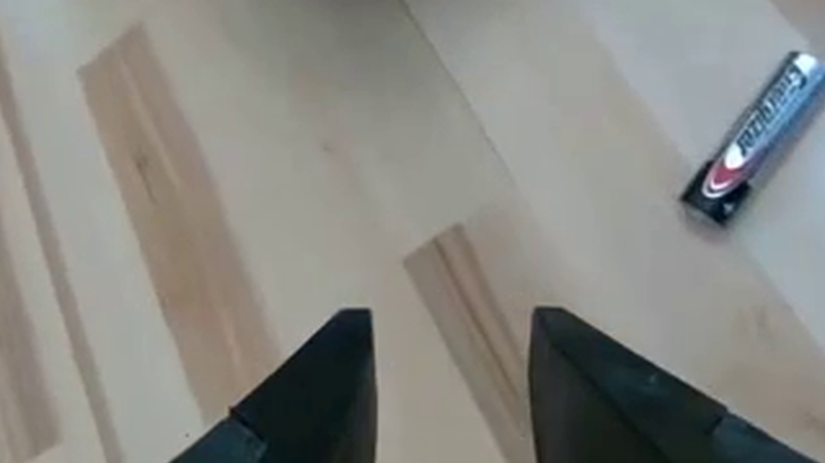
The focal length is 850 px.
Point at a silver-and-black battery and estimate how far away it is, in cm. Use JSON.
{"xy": [751, 140], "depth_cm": 21.6}
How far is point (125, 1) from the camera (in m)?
0.35
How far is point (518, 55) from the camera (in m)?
0.27
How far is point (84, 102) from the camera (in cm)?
35.0
